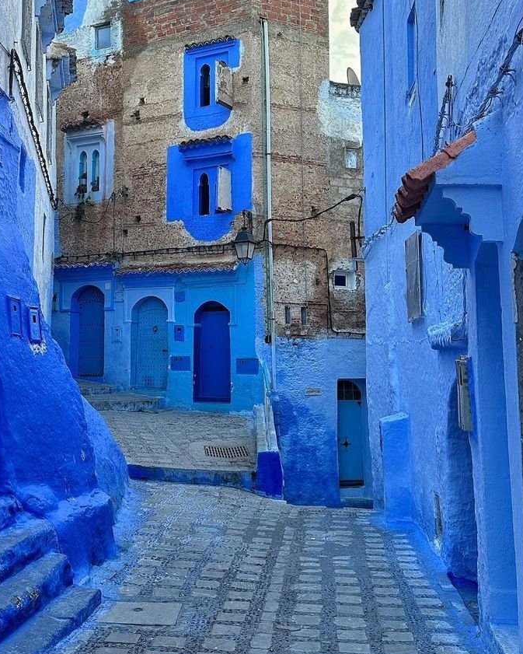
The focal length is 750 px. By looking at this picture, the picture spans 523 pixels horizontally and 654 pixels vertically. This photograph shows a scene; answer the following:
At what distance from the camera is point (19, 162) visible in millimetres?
8295

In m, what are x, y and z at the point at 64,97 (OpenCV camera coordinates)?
(-5.93, -6.92, 21.90)

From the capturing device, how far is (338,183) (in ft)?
67.1

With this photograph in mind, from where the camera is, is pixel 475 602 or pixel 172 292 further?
pixel 172 292

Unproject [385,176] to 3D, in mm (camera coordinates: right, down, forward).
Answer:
(1865, -2285, 11468)

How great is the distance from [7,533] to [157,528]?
281cm

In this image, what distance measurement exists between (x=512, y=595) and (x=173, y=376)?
15433mm

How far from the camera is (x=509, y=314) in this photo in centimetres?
434

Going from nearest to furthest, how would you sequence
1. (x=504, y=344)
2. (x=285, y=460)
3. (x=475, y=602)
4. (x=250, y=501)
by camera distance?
1. (x=504, y=344)
2. (x=475, y=602)
3. (x=250, y=501)
4. (x=285, y=460)

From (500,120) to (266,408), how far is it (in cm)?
1062

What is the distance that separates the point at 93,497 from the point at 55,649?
212cm

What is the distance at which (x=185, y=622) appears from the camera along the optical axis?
5528 mm

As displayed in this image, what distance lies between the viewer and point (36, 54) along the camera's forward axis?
11.7 m

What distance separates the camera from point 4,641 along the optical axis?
4.62m

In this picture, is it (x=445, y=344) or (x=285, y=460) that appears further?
(x=285, y=460)

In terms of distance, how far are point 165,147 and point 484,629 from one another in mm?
17042

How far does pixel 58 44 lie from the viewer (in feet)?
50.3

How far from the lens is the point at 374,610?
19.8 feet

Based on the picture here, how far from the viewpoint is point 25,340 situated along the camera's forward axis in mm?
6795

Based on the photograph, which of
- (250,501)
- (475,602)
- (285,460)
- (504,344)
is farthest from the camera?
(285,460)

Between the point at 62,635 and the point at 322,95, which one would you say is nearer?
the point at 62,635

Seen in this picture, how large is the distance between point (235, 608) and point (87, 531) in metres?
1.47

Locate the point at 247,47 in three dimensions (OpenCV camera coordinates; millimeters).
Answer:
(-369, -7438, 19621)
